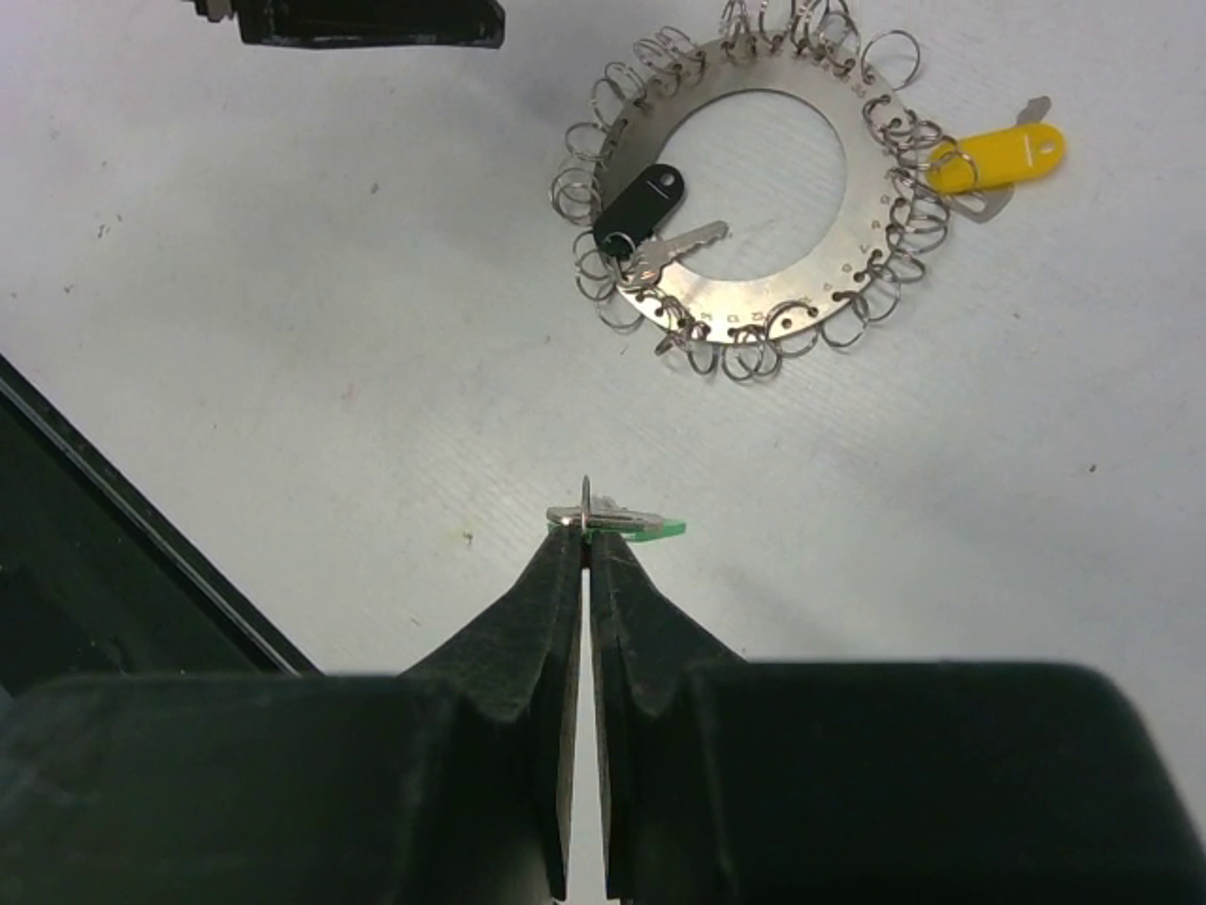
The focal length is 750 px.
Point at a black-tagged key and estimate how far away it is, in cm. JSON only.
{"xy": [654, 193], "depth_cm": 33.1}
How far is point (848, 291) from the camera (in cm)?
30.5
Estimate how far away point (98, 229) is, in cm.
45.4
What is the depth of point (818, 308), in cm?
30.9
